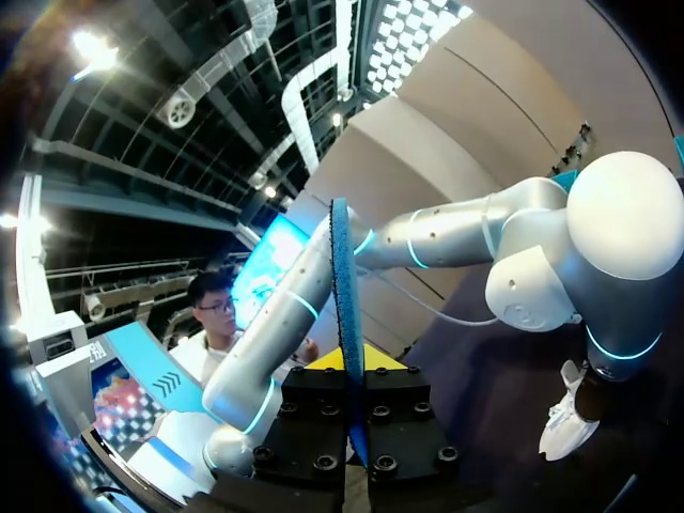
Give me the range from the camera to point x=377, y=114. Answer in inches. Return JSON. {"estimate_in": 63.8}
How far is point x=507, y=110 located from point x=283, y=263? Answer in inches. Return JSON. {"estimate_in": 99.5}
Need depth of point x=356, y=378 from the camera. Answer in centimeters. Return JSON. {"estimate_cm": 8.5}
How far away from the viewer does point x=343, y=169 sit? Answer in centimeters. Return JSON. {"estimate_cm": 174.4}
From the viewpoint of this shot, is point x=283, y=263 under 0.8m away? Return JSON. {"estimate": false}
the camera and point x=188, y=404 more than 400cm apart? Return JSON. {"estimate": false}
